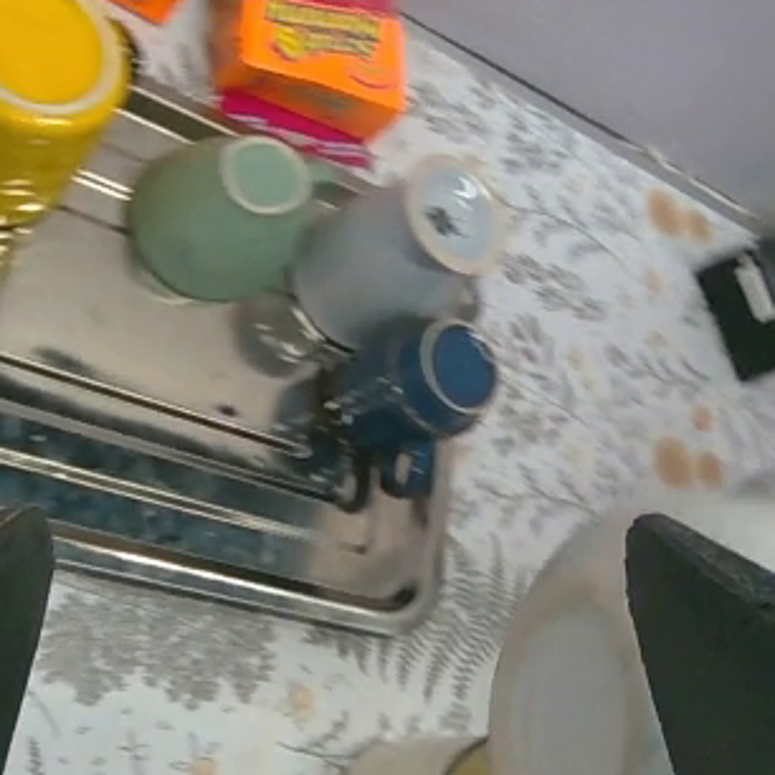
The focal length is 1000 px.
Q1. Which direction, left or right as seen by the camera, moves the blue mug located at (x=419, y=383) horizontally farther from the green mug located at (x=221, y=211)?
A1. Right

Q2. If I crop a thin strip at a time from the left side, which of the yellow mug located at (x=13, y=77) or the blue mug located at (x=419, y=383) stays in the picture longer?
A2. The blue mug

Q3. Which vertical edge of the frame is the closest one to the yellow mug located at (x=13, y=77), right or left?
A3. Left

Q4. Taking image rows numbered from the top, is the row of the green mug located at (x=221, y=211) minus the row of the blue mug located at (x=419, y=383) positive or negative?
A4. Negative

